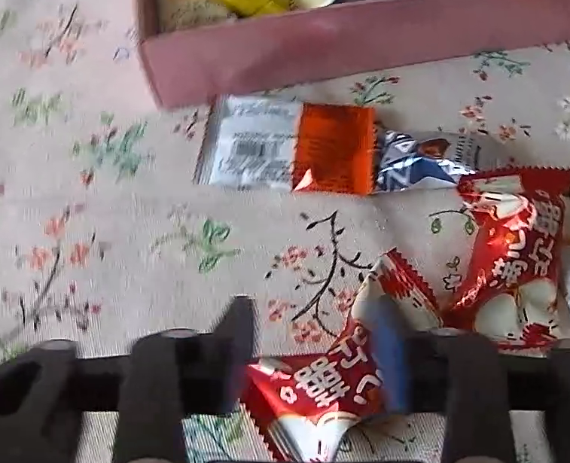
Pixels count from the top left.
more remote of the spot at pixel column 36, row 433 and the spot at pixel column 65, row 196 - The spot at pixel column 65, row 196.
d(the spot at pixel column 289, row 52, the spot at pixel column 413, row 208) - 91 mm.
the spot at pixel column 44, row 287 depth value - 221 mm.
distance from the spot at pixel column 36, row 433 to the spot at pixel column 437, row 114 - 232 mm.
measured depth of the spot at pixel column 290, row 257 - 222 mm.
the spot at pixel column 65, row 196–the spot at pixel column 290, row 257 distance - 108 mm.
